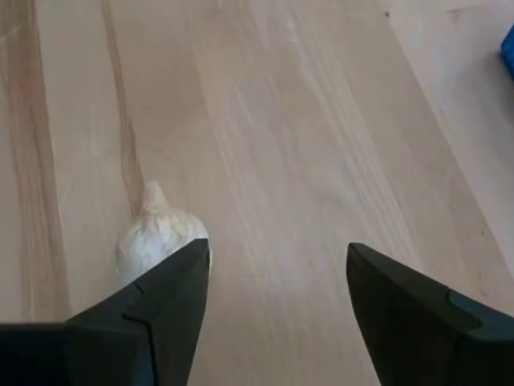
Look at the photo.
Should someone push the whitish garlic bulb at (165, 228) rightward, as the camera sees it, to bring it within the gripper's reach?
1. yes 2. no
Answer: 1
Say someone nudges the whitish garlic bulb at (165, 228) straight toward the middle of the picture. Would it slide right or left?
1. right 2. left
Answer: 1
